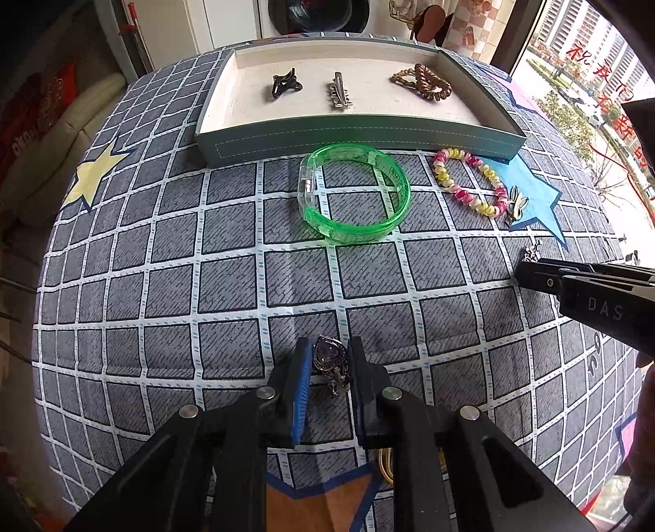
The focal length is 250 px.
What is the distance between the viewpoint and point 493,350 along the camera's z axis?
0.132 meters

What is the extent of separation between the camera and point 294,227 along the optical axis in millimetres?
153

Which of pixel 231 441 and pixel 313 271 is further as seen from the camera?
pixel 313 271

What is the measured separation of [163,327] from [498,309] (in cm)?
21.4

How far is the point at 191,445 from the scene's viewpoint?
2.08 inches

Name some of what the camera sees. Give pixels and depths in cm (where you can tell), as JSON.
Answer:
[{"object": "brown coil tie", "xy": [426, 82]}, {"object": "purple heart pendant", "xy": [328, 356], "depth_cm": 12.6}, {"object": "silver clip", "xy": [339, 95], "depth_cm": 18.7}, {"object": "green bangle", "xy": [354, 196]}, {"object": "teal tray", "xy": [360, 137], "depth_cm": 16.4}]

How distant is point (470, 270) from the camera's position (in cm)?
14.9

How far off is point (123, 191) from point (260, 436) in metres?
0.235

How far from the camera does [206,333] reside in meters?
0.130

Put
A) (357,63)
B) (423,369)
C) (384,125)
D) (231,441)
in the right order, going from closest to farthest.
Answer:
(231,441), (423,369), (384,125), (357,63)

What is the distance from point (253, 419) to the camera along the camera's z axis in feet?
0.217

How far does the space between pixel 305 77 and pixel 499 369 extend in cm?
32.2

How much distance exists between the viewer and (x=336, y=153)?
0.165m

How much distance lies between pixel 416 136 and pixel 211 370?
0.214 metres

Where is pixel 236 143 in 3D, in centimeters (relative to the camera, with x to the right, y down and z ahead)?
(-6.6, -9.6, 15.0)

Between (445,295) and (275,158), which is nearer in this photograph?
(445,295)

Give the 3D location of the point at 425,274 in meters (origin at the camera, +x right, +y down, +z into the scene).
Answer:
(0.058, -0.003, 0.146)

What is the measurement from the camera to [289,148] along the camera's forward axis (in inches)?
6.56
